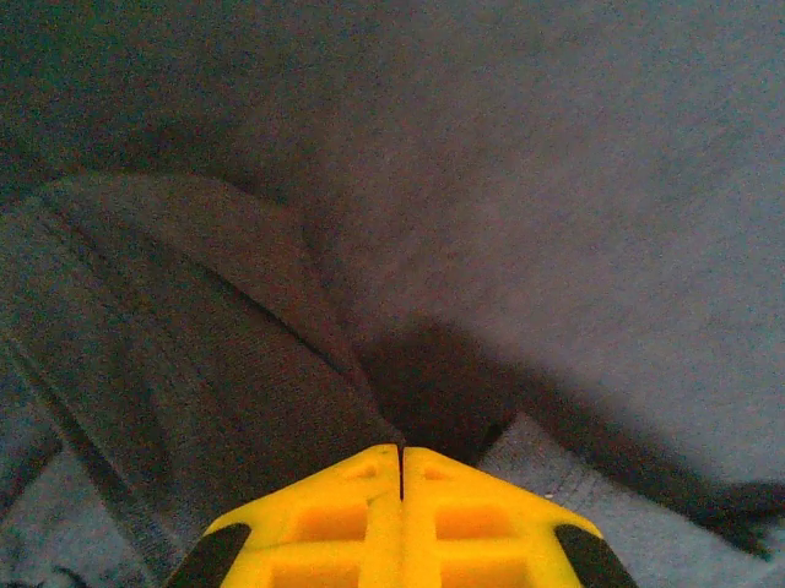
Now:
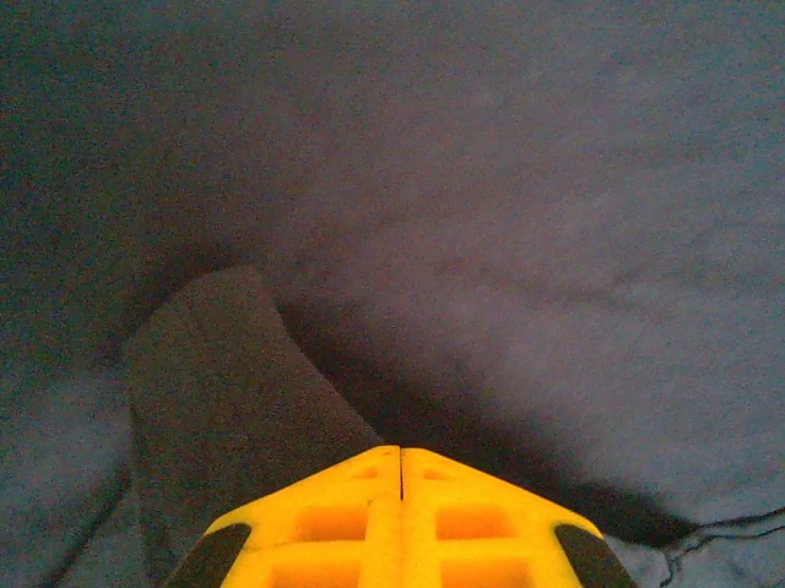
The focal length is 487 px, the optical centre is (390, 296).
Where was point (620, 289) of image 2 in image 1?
out of view
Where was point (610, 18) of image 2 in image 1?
out of view
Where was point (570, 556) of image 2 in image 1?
on the gripper
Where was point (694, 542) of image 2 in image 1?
out of view
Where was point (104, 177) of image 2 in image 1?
out of view
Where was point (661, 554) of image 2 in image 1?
out of view
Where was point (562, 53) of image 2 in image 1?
out of view
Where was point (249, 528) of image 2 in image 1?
on the gripper
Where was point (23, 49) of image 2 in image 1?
out of view
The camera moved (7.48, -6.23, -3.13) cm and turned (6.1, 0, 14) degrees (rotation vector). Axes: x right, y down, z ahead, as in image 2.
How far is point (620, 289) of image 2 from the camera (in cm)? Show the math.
Same point in image 1: out of view, so can't triangulate
Depth ≈ 17.9 cm
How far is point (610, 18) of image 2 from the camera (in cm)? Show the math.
Same point in image 1: out of view, so can't triangulate
Depth ≈ 17.9 cm
